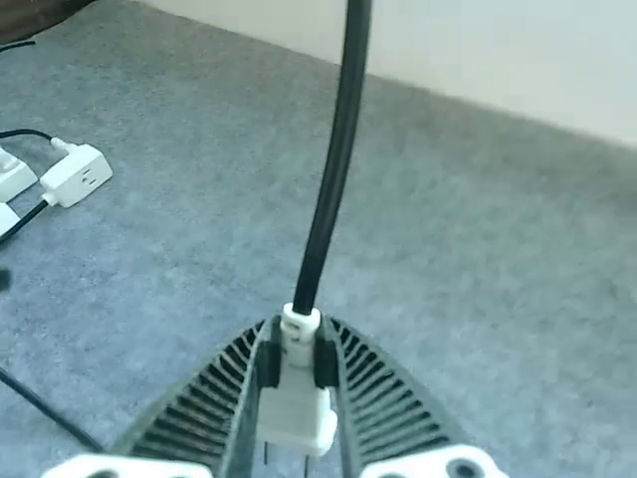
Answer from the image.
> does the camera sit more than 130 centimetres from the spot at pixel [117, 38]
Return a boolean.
false
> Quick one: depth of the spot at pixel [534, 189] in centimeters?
35.2
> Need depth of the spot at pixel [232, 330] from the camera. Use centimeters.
28.6
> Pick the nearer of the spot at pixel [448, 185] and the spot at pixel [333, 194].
spot at pixel [333, 194]
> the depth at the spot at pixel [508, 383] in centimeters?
25.7
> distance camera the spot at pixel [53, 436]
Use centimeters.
25.1
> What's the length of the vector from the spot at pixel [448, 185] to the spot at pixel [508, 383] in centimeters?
16.2
